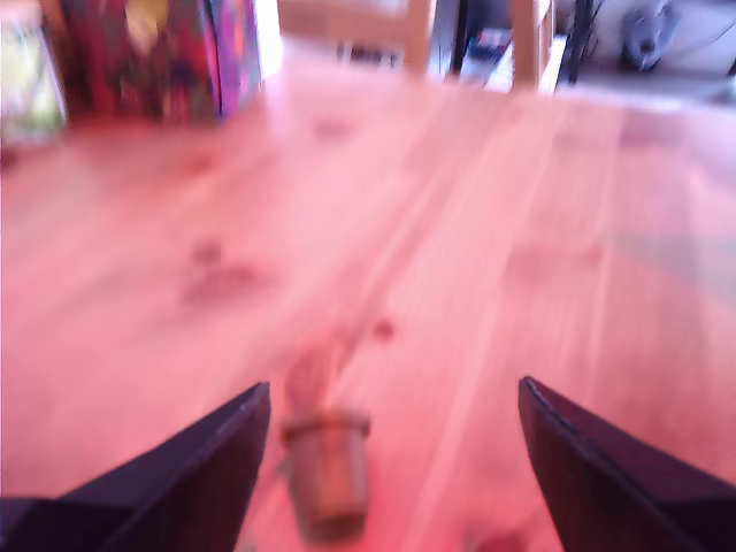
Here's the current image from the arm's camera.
the capsule @ (x=327, y=472) camera range (inches) ... 6
point (x=452, y=398) vs point (x=603, y=46) closest ... point (x=452, y=398)
point (x=114, y=395) camera range (inches) ... 8
true distance the capsule @ (x=327, y=472) to point (x=603, y=46) (inches) ... 139
more distant of point (x=290, y=154) / point (x=167, y=293) ... point (x=290, y=154)
point (x=720, y=77) depth (from camera) (inches) ... 115
point (x=457, y=362) depth from viewpoint (inches) ... 9
point (x=720, y=77) ↔ point (x=167, y=293) distance (inches) ... 141
